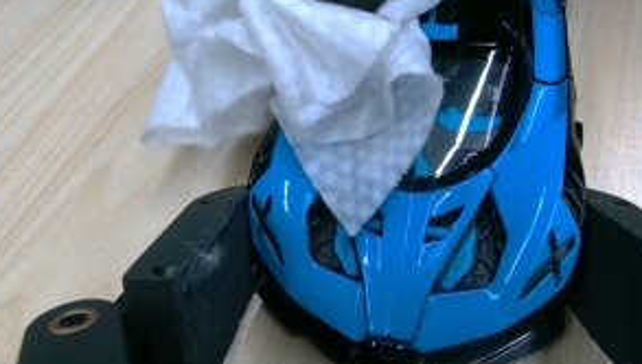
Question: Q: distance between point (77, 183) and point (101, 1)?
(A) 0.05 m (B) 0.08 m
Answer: (B) 0.08 m

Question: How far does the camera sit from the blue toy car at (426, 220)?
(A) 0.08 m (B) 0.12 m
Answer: (A) 0.08 m

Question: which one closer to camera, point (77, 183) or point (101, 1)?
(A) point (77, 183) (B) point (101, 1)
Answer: (A) point (77, 183)

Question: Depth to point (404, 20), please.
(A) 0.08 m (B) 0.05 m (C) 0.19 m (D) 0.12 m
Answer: (A) 0.08 m

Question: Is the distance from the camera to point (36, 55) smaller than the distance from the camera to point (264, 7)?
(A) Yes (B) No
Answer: (B) No

